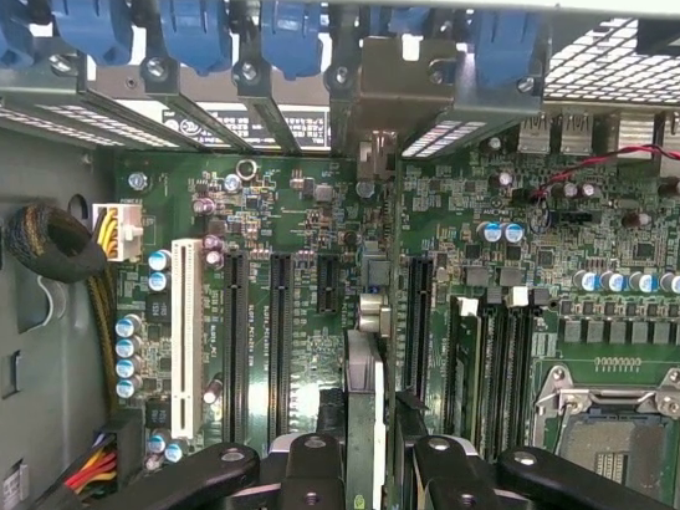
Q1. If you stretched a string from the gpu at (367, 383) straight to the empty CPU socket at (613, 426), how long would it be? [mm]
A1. They're about 156 mm apart.

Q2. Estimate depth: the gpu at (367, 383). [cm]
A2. Roughly 13.9 cm from the viewpoint.

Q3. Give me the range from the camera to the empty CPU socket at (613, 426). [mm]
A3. Depth: 227 mm.

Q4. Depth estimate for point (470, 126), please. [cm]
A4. Somewhere near 12.9 cm.

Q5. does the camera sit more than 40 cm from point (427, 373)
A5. No.

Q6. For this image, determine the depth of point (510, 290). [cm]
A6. Close to 20.7 cm.

